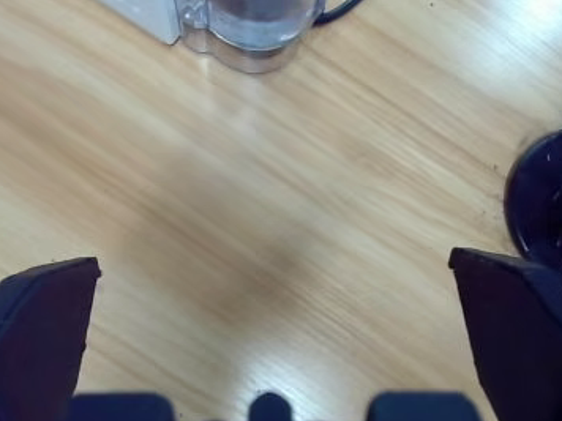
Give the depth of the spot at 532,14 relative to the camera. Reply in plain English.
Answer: About 13.8in.
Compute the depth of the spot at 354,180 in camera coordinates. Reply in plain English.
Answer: Its depth is about 12.1in.
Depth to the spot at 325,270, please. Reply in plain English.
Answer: 11.5in.
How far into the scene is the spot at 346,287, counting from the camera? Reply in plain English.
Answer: I'd estimate 11.4in.
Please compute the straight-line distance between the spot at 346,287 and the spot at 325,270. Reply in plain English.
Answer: Around 0.7in, point to point.
